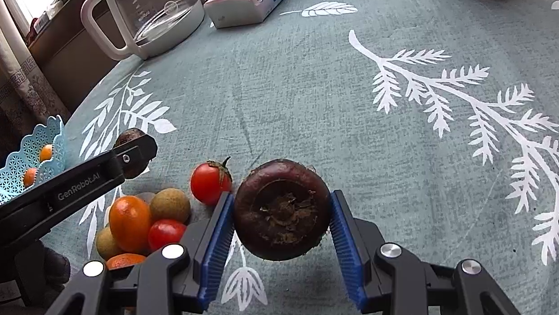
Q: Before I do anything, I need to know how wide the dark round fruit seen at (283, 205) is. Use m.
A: Around 0.04 m, I'd say.
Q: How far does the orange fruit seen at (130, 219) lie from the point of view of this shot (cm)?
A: 16 cm from the camera.
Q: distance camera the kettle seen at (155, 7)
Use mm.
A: The depth is 410 mm.
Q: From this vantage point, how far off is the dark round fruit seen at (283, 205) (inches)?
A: The camera is 4 in from the dark round fruit seen at (283, 205).
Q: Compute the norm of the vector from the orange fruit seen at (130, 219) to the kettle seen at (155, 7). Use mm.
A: 386 mm or so.
